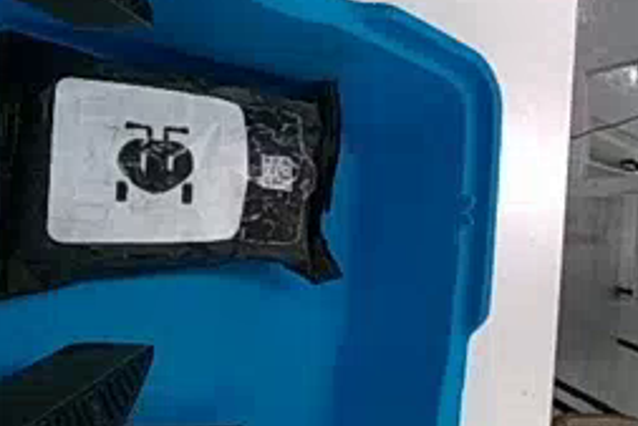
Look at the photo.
Planning a pinch grasp: is the white label located at (150, 144) narrower than the 6.3 inches finger gap? Yes or no? Answer: Yes
